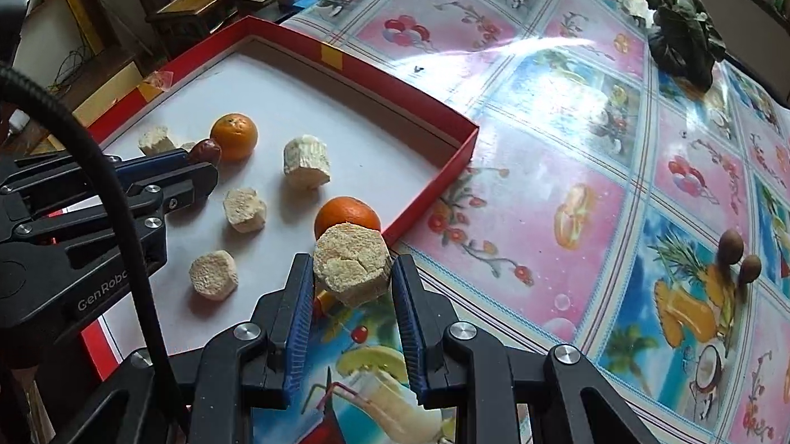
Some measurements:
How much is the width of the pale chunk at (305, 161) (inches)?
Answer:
The pale chunk at (305, 161) measures 1.0 inches across.
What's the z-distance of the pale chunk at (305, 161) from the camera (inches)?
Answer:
The photo places the pale chunk at (305, 161) at a depth of 7.8 inches.
